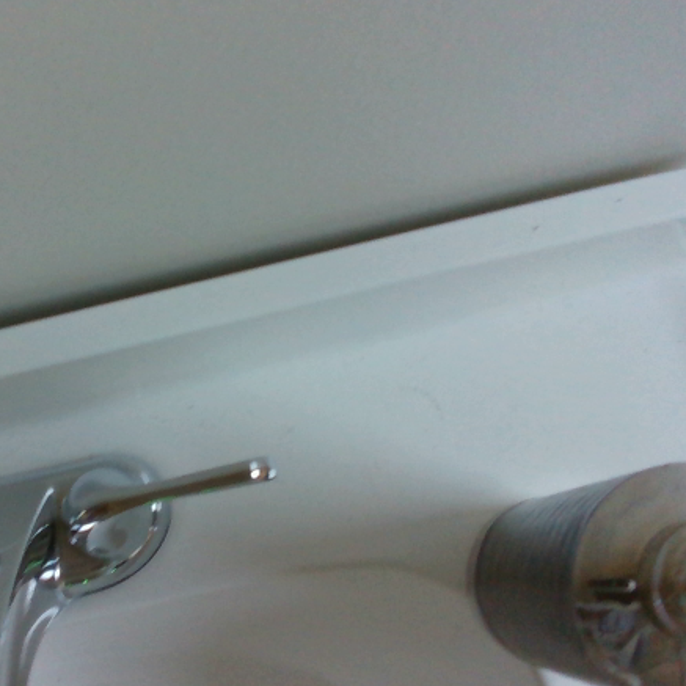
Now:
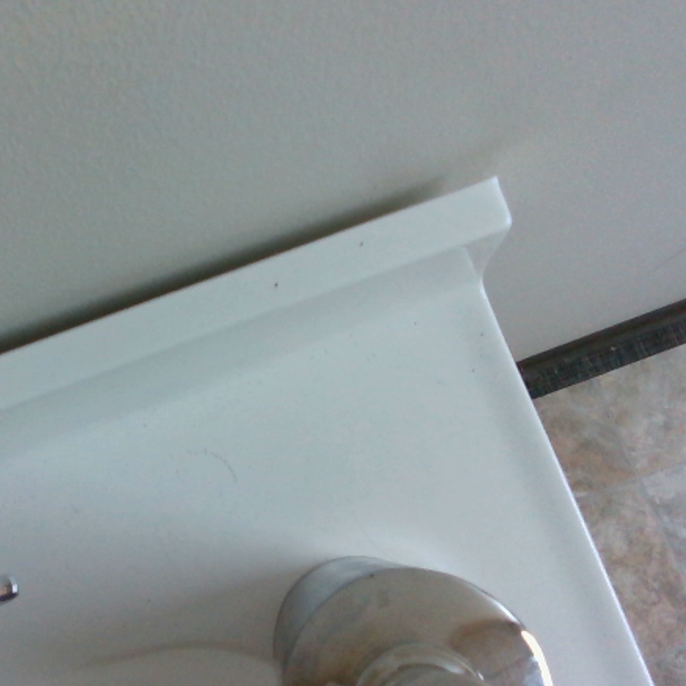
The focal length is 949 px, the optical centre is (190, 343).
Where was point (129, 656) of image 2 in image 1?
[329, 569]
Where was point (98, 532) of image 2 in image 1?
[307, 452]
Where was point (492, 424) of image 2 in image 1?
out of view
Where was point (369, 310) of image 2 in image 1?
[585, 274]
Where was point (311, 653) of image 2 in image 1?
[606, 527]
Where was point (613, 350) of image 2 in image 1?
out of view
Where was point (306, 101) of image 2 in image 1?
[635, 37]
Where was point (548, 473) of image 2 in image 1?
out of view
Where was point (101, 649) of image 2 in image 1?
[303, 558]
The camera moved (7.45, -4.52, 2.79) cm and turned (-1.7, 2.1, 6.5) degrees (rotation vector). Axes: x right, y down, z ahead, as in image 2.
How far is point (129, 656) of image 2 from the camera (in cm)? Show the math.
Match in image 1: (329, 569)
Lens distortion: small
Corrected for the turn = (329, 569) rotated by (1.7, -2.1, -6.5) degrees = (316, 523)
Shift in x = 316 − 129 = 187 px
Pixels from centre = 316 − 190 = 126 px
Depth = (focal length × move right − pixels from centre × move ahead) ÷ shift = (949 × 7.45 − 126 × 2.79) ÷ 187 = (7070.05 − 351.54) ÷ 187 = 6718.51 ÷ 187 = 35.9 cm
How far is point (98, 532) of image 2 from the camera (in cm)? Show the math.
Match in image 1: (307, 452)
Lens distortion: small
Corrected for the turn = (307, 452) rotated by (1.7, -2.1, -6.5) degrees = (282, 411)
Shift in x = 282 − 98 = 184 px
Pixels from centre = 282 − 190 = 92 px
Depth = (focal length × move right − pixels from centre × move ahead) ÷ shift = (949 × 7.45 − 92 × 2.79) ÷ 184 = (7070.05 − 256.68) ÷ 184 = 6813.37 ÷ 184 = 37.0 cm
